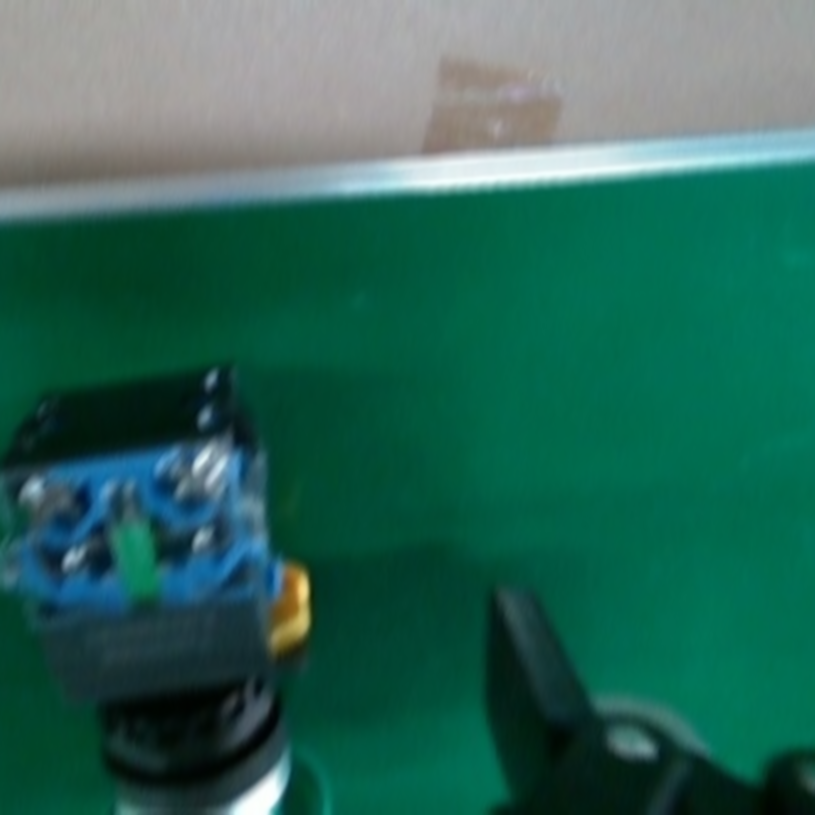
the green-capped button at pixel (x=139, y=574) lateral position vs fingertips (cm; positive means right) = -1.2
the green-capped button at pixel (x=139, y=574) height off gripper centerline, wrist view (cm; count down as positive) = -2.3
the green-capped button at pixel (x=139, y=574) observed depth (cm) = 12.9
